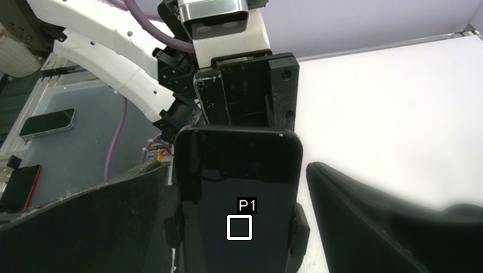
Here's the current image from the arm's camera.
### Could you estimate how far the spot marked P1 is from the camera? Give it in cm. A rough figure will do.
approx. 13 cm

